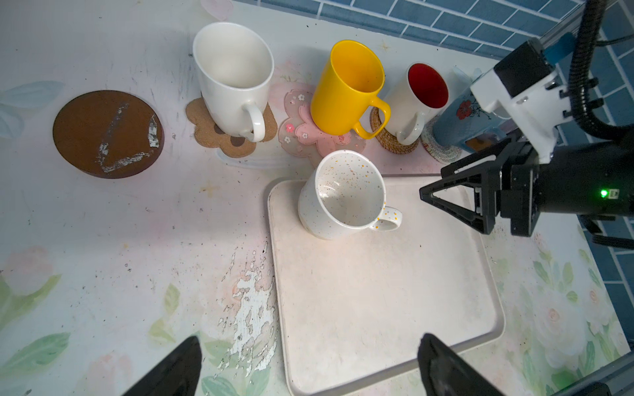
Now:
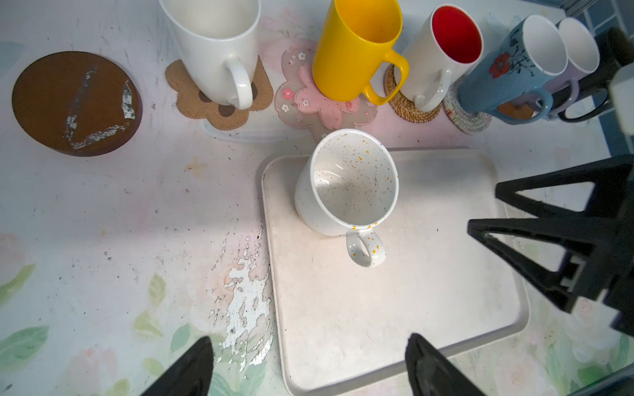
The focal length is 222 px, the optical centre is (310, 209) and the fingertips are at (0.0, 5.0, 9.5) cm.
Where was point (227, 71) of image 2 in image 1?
[244, 112]
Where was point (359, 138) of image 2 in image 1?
[354, 157]
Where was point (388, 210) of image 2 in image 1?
[378, 214]
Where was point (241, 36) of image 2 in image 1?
[259, 86]
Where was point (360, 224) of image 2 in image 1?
[357, 226]
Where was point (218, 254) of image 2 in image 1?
[228, 267]
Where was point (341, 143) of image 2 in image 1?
[339, 161]
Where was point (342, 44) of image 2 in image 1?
[336, 90]
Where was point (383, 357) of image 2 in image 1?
[377, 362]
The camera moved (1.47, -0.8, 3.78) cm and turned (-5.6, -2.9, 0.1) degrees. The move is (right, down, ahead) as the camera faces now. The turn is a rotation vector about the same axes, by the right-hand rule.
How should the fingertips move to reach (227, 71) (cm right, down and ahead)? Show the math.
Same point in image 1: (244, 112)
Lens distortion: small
Without the rotation = (244, 112) rotated by (5.6, 2.9, -0.1) degrees = (253, 87)
Shift in x = 253 − 227 = 26 px
Pixels from centre = 253 − 310 = -57 px
Depth = (focal length × move right − pixels from centre × move ahead) / shift = (222 × 1.47 − (-57) × 3.78) / 26 = (326.34 − (-215.46)) / 26 = 541.8 / 26 = 20.8 cm
Right of the camera ≈ -7.8 cm
Down from the camera ≈ -12.2 cm
Offset = (right, down, depth) − fingertips = (-7.8, -12.2, 20.8) − (0.0, 5.0, 9.5) = (-7.8, -17.2, 11.3) cm
Would the fingertips close on that exact spot? no
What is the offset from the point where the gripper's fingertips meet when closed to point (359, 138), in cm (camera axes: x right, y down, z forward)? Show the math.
Same point in image 1: (354, 157)
Lens distortion: small
Without the rotation = (354, 157) rotated by (5.6, 2.9, -0.1) degrees = (367, 133)
Shift in x = 367 − 359 = 8 px, too small to triangulate
Depth ≈ 22.6 cm
Right of the camera ≈ 5.0 cm
Down from the camera ≈ -6.8 cm
Offset = (right, down, depth) − fingertips = (5.0, -6.8, 22.6) − (0.0, 5.0, 9.5) = (5.0, -11.8, 13.1) cm
Would the fingertips close on that exact spot? no
